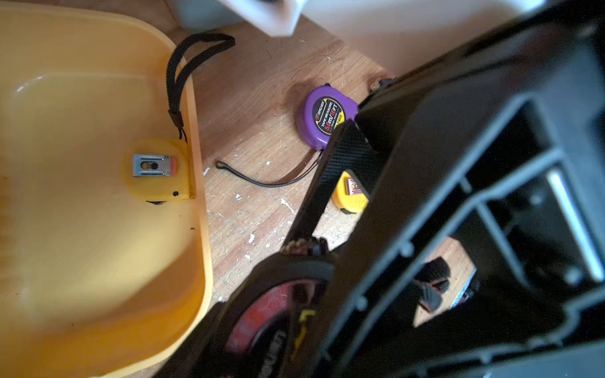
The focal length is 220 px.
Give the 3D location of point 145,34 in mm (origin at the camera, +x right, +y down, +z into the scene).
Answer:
(-130, -120, 182)

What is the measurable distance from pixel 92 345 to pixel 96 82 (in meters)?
0.226

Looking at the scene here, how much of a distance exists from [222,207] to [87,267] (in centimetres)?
12.5

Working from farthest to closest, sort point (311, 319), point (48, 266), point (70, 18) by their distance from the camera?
1. point (48, 266)
2. point (70, 18)
3. point (311, 319)

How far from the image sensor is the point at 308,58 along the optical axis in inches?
11.71

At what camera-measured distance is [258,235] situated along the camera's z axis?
0.255 m

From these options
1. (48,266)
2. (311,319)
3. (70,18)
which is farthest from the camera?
(48,266)

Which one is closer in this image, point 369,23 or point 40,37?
point 369,23

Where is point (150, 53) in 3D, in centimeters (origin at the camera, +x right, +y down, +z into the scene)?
(-13.8, -11.5, 19.9)

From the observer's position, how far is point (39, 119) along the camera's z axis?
19.7cm

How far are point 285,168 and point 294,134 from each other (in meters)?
0.042

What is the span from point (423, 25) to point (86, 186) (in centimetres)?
27.8

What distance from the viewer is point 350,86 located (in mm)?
317

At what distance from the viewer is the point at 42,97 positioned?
199 millimetres

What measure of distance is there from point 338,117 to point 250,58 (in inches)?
4.95

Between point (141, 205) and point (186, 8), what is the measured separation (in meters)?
0.187

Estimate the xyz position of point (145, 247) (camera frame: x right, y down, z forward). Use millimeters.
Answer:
(-153, 53, 216)

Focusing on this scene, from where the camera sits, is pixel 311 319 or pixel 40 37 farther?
pixel 40 37

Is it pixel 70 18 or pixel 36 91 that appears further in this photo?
pixel 36 91

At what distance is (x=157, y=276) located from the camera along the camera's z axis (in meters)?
0.217

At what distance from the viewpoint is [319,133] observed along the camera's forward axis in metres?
0.258

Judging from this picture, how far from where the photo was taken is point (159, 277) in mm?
218

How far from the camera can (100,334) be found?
0.196 metres
